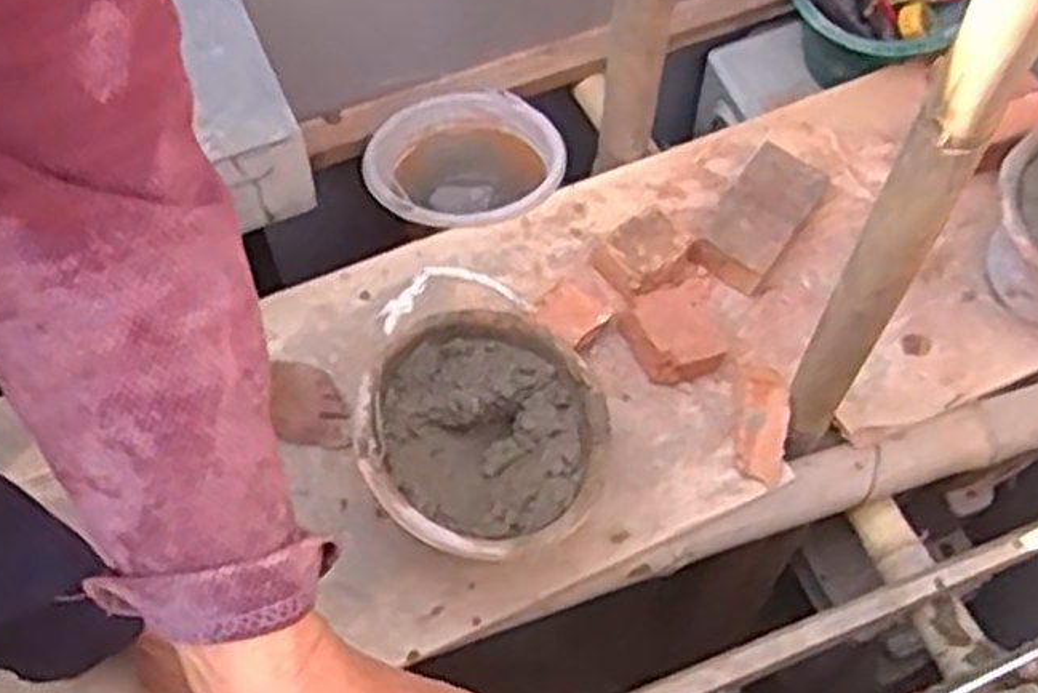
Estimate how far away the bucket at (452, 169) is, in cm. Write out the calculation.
Opposite edges: (361, 173), (567, 150)
Actual size ~ 28.0 cm
Apparent size = sqrt((567 - 361)**2 + (173 - 150)**2) = 207 px
Focal length ~ 1120 px
Depth = focal length * actual size / apparent size = 1120 * 28.0 / 207 = 151.5 cm
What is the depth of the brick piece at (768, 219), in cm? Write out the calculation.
Opposite edges: (800, 159), (715, 277)
Actual size ~ 18.1 cm
Apparent size = sqrt((800 - 715)**2 + (277 - 159)**2) = 145 px
Depth = focal length * actual size / apparent size = 1120 * 18.1 / 145 = 139.8 cm
